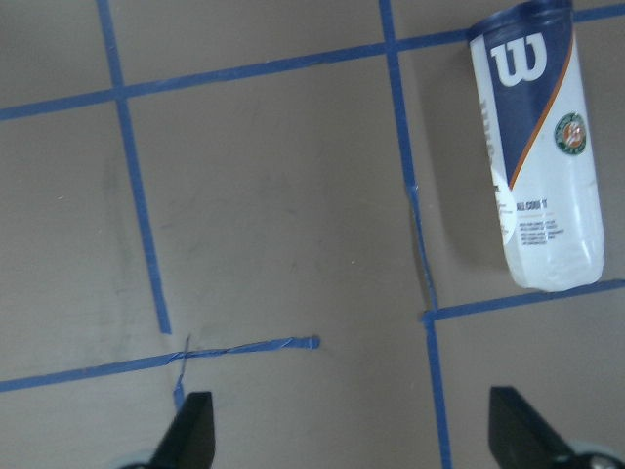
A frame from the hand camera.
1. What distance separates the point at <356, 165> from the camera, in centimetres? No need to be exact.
40
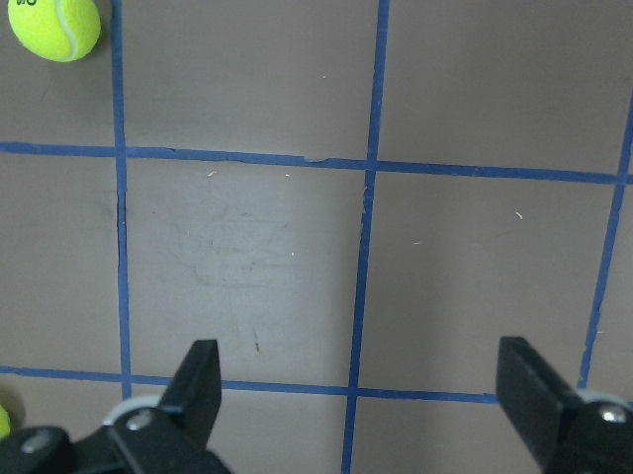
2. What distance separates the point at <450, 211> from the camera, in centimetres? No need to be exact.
45
